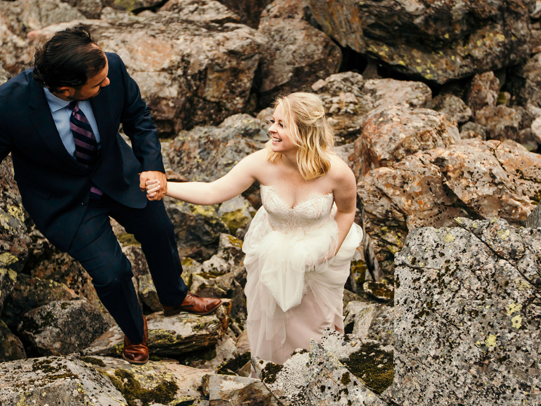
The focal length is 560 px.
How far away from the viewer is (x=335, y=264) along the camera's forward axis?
4.80 meters

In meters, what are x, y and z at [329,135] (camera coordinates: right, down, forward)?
(0.47, -0.53, 4.45)

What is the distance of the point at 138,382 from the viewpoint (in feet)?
14.8

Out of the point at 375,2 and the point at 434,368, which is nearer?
the point at 434,368

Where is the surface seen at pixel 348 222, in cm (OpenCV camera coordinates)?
(66, 17, 475)

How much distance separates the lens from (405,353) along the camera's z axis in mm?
3160

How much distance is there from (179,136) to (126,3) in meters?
6.46

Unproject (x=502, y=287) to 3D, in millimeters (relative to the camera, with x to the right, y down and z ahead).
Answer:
(1248, 453, 2987)

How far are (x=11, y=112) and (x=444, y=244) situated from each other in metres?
3.09

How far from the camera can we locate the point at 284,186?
4617mm

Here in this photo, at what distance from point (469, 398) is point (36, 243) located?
4.86 m

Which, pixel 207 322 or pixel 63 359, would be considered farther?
pixel 207 322

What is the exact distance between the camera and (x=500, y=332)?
2882mm

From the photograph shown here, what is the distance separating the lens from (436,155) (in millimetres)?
5831

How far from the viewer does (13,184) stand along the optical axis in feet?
18.3

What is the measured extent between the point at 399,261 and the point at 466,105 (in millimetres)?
7200

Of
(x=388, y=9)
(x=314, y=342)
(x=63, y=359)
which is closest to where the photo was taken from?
(x=314, y=342)

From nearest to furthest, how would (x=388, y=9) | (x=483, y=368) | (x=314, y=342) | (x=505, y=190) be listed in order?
(x=483, y=368)
(x=314, y=342)
(x=505, y=190)
(x=388, y=9)

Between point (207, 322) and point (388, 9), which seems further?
point (388, 9)

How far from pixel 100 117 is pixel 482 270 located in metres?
2.98

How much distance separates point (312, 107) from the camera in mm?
4280

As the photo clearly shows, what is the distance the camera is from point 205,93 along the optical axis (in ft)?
32.8

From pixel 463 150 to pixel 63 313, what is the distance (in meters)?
4.27
